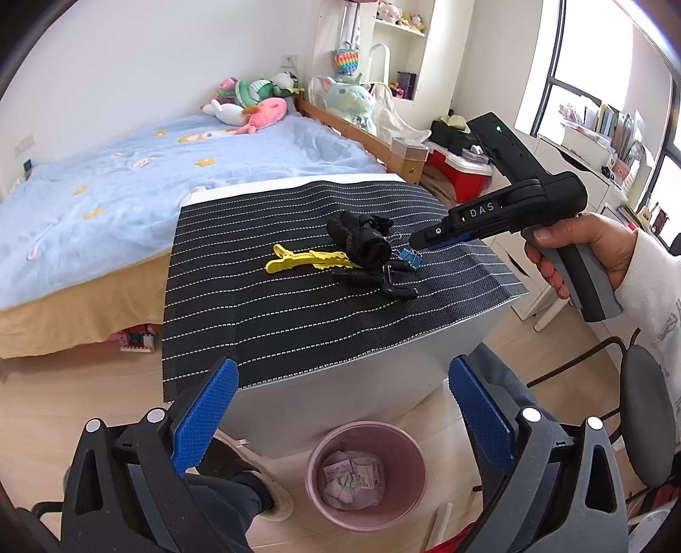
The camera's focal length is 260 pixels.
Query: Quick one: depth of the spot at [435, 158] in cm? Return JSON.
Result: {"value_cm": 145}
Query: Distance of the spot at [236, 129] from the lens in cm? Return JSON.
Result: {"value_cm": 93}
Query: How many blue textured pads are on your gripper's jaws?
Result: Two pads
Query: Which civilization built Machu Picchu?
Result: The Inca built Machu Picchu.
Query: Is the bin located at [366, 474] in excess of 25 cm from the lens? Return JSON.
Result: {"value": true}
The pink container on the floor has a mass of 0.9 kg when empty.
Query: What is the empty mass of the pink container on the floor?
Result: 0.9 kg
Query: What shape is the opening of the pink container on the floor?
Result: The opening is round.
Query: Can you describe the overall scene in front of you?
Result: You are in a bright bedroom, facing a low surface covered by a dark mat with white dashed stripes and a few small items on it. A bed with light blue bedding and plush toys is behind it on the left, and white drawers and windows are on the right. A person's hand reaches in from the right holding a black handheld device.
